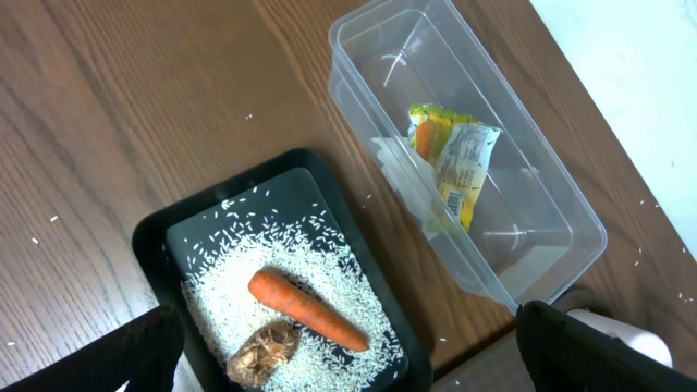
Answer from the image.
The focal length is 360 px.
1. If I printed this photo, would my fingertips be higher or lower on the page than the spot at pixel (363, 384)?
In the photo, the fingertips appear higher than the spot at pixel (363, 384).
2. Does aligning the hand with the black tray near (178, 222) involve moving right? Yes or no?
No
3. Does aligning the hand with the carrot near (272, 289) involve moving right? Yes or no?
No
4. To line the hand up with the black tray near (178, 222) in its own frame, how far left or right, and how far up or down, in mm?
The gripper should go 170mm to the left and 103mm down.
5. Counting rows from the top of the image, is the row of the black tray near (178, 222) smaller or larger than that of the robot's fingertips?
The row number is smaller for the black tray near (178, 222).
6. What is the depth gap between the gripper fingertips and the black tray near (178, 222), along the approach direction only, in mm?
Estimated 229mm.
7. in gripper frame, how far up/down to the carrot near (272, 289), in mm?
In the gripper's frame, the vertical correction needed to align with the carrot near (272, 289) is 152mm down.
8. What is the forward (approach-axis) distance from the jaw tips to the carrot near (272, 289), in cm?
Still 18.9cm.
